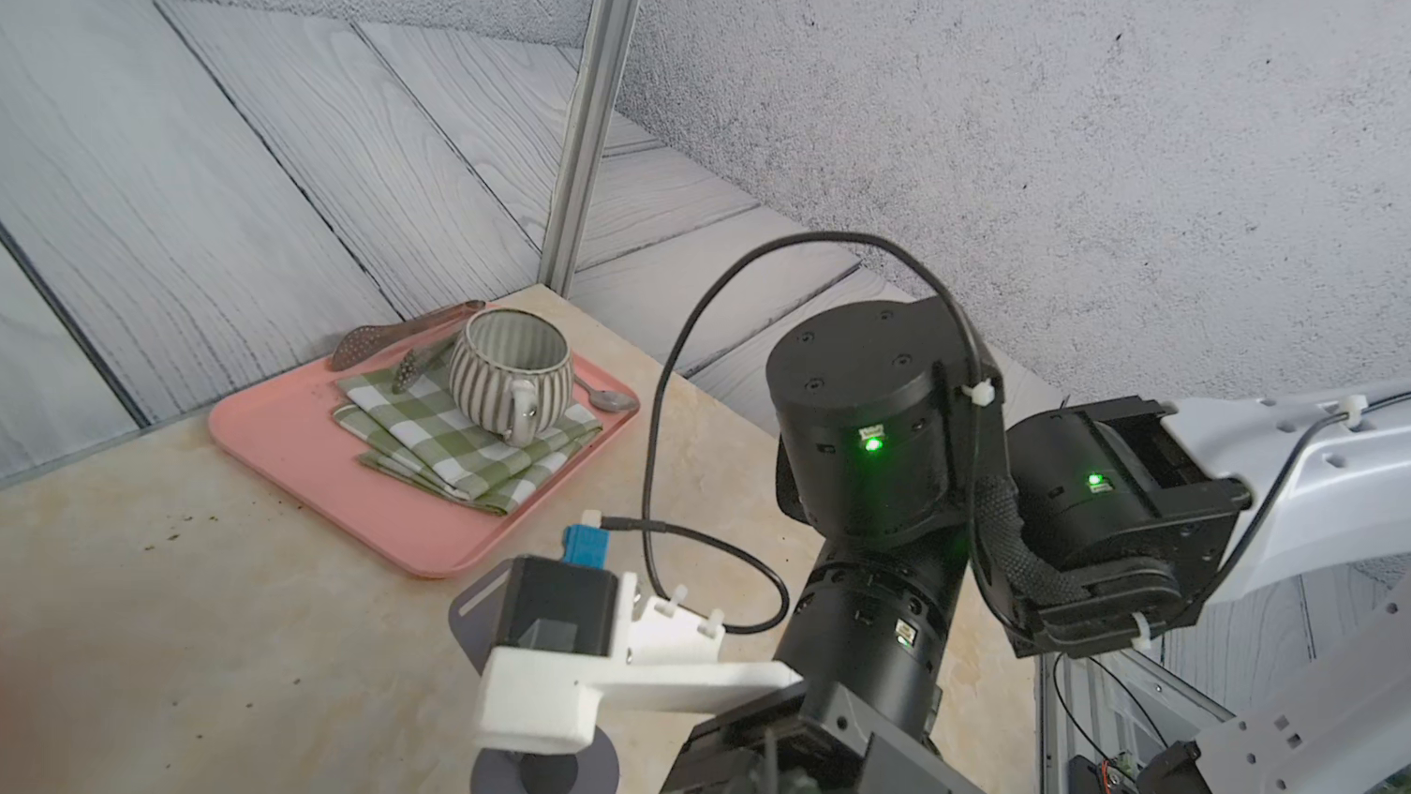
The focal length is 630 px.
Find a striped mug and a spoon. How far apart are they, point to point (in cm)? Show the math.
Striped mug: pixel (508, 374), depth ≈ 49.7 cm
Spoon: pixel (610, 400), depth ≈ 63.5 cm
Gap in the image plane ≈ 5.1 cm
Depth gap = 63.5 - 49.7 = 13.8 cm
Distance = √(gap in the image plane² + depth gap²) = √(5.1² + 13.8²) = 14.7 cm
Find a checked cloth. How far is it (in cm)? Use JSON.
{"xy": [453, 463], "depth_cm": 49.2}
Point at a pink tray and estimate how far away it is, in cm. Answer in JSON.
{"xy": [278, 433], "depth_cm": 45.6}
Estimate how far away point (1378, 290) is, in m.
0.527
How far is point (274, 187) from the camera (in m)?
0.448
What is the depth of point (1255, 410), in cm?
22.9
